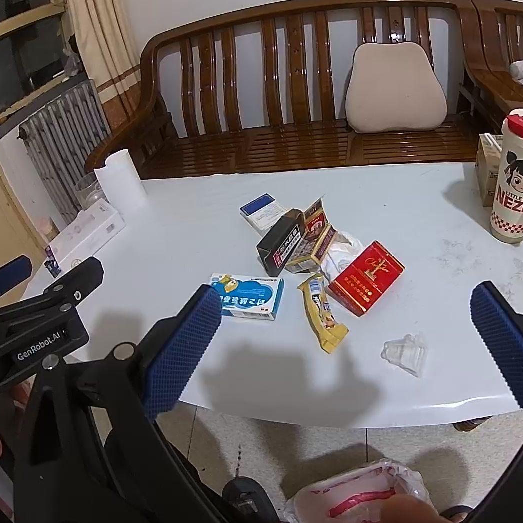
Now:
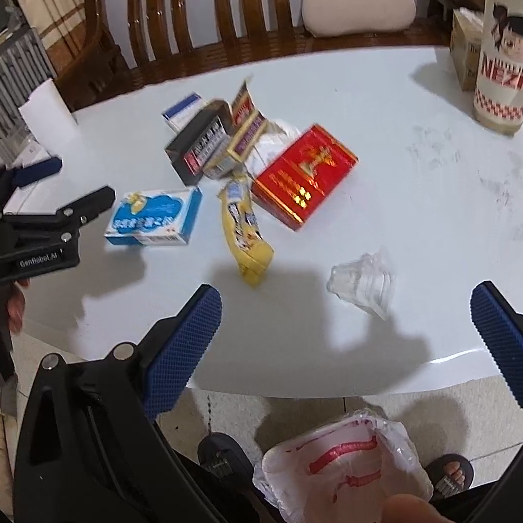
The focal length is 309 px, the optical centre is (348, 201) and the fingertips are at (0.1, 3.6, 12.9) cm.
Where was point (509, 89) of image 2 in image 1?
[516, 212]
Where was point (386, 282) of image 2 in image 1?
[421, 353]
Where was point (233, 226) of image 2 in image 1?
[318, 312]
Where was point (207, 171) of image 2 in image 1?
[289, 266]
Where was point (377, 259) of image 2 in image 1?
[417, 339]
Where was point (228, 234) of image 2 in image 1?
[314, 317]
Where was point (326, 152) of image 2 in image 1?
[383, 262]
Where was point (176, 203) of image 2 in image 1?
[267, 289]
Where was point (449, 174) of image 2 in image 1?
[468, 279]
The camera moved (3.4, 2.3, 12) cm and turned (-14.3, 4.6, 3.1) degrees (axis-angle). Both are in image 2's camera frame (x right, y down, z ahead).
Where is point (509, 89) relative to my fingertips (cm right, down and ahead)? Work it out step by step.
In image 1: (516, 212)
Lens distortion: too large to triangulate
Estimated depth ≈ 27.4 cm
Right of the camera ≈ 16.8 cm
Down from the camera ≈ -11.6 cm
Offset = (right, down, depth) - fingertips = (16.8, -11.6, 27.4) - (0.1, 3.6, 12.9) = (16.7, -15.2, 14.5) cm
Would closing now pinch that exact spot? no
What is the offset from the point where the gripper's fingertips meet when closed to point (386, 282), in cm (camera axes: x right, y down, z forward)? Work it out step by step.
In image 1: (421, 353)
Lens distortion: too large to triangulate
Estimated depth ≈ 23.2 cm
Right of the camera ≈ 3.0 cm
Down from the camera ≈ 6.3 cm
Offset = (right, down, depth) - fingertips = (3.0, 6.3, 23.2) - (0.1, 3.6, 12.9) = (2.9, 2.7, 10.3) cm
Would closing now pinch that exact spot? no
